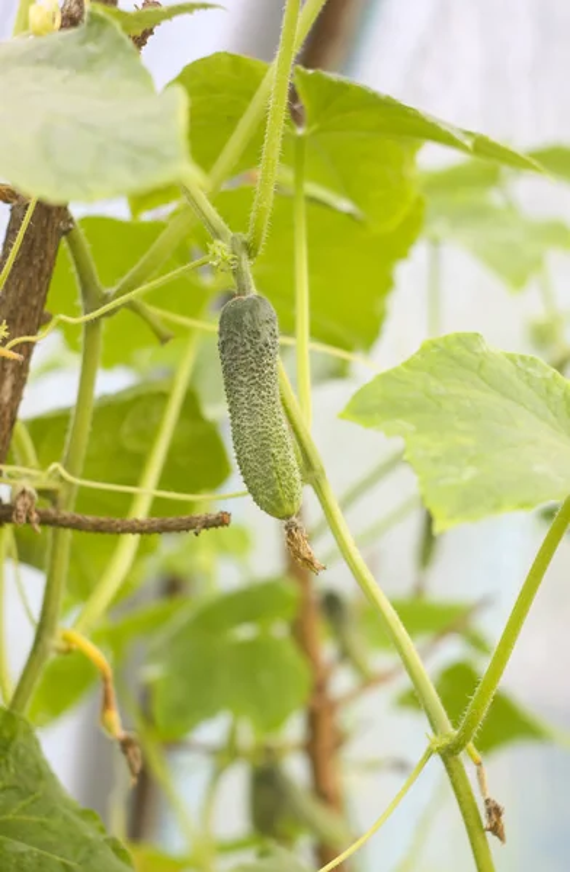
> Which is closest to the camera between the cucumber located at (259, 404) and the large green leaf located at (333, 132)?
cucumber
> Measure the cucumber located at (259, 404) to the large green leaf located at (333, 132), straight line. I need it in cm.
24.7
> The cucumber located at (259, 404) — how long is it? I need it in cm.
8.6
